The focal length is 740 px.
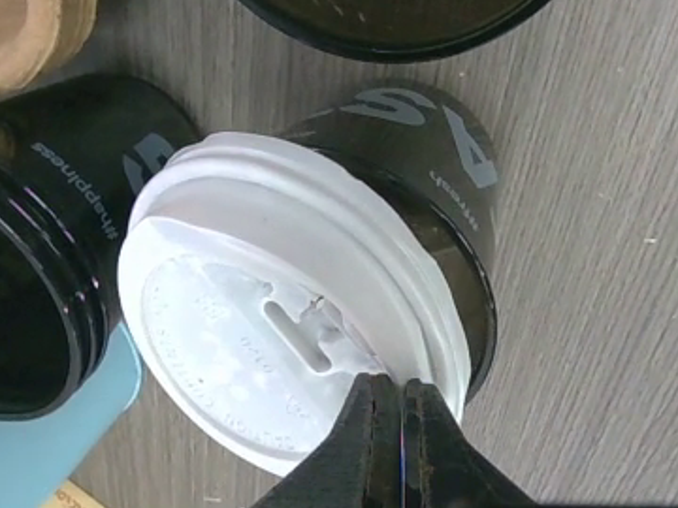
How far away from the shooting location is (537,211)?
25.4 cm

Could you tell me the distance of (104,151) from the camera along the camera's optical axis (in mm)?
231

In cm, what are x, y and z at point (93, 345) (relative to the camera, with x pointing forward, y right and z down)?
(21.1, -6.8, 2.6)

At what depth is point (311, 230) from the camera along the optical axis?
0.143 meters

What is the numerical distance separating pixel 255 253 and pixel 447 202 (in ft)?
0.162

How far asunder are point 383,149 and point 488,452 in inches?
7.71

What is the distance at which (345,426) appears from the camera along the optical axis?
111mm

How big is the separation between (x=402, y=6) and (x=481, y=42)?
0.101ft

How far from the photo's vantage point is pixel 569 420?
0.972ft

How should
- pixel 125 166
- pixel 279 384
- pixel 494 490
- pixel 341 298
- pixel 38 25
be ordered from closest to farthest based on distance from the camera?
1. pixel 494 490
2. pixel 341 298
3. pixel 279 384
4. pixel 38 25
5. pixel 125 166

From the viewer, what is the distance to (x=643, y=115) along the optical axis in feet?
0.738

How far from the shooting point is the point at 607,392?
28.3 cm

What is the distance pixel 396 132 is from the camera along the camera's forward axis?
0.184 meters

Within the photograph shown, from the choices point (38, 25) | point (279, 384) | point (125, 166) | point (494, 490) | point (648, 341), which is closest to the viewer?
point (494, 490)

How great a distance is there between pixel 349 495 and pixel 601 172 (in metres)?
0.185

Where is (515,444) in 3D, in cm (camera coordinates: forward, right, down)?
(31.3, 7.7, 8.4)

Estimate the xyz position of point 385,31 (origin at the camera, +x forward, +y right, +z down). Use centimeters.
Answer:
(15.2, 1.0, -4.5)

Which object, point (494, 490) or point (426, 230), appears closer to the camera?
point (494, 490)

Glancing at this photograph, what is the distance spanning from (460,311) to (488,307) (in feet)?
0.047

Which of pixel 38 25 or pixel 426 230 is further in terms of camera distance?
pixel 38 25

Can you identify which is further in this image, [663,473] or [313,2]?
[663,473]

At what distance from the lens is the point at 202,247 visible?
15.0cm

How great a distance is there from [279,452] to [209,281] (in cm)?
4.8
